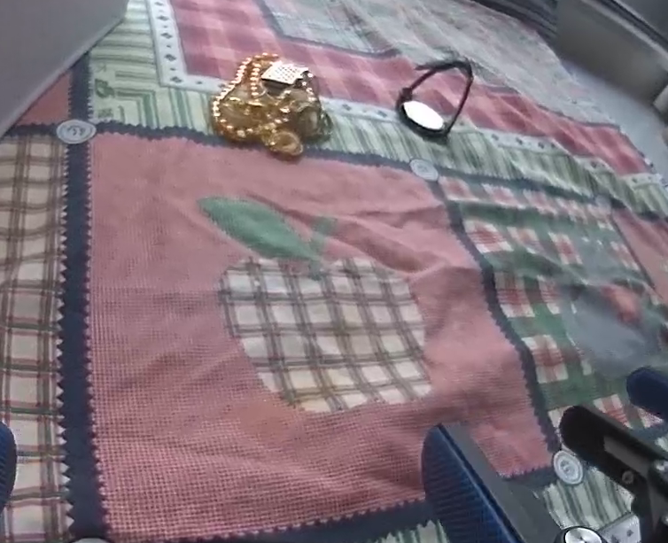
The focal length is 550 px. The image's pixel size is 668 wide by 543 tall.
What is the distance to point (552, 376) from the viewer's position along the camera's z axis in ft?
1.051

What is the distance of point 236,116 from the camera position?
1.114ft

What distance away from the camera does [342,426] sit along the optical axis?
0.229m

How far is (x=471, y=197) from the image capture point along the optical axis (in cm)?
40.6

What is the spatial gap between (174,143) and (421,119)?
0.222m

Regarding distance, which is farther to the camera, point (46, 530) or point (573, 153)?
point (573, 153)

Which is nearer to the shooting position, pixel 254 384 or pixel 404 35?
pixel 254 384

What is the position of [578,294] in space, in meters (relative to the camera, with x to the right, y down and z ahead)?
(0.190, 0.017, 0.392)

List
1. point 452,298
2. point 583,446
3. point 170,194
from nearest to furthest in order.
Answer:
1. point 583,446
2. point 170,194
3. point 452,298

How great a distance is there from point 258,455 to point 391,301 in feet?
0.414

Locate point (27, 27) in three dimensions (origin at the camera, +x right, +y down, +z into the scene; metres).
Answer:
(-0.152, -0.129, 0.229)

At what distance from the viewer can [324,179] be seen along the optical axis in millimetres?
345

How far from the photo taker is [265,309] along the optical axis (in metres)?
0.260

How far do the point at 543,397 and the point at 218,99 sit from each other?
28.1cm

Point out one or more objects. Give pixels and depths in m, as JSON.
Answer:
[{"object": "black wristwatch", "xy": [432, 99], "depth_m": 0.476}]

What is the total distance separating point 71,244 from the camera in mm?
230

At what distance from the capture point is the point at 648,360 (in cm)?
38.1

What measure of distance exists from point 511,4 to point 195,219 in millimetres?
767
